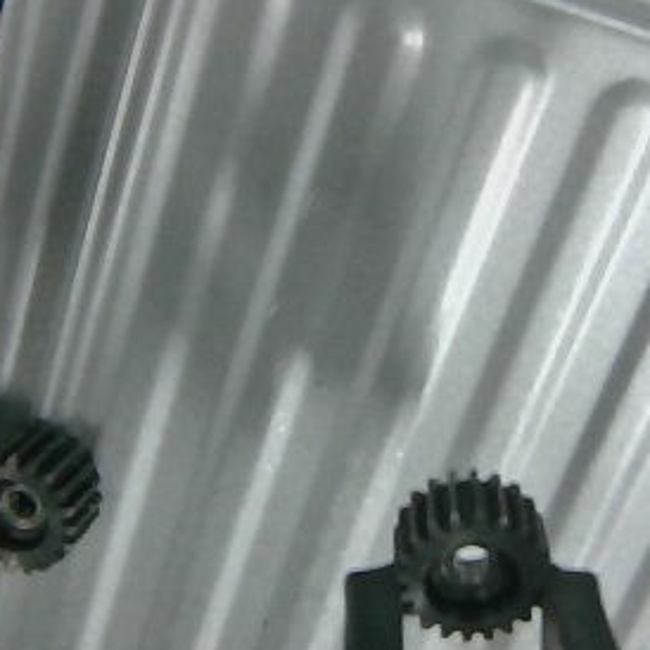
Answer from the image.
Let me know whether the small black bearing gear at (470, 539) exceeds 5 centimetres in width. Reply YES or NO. NO
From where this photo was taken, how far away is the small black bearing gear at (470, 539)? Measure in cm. 15.4
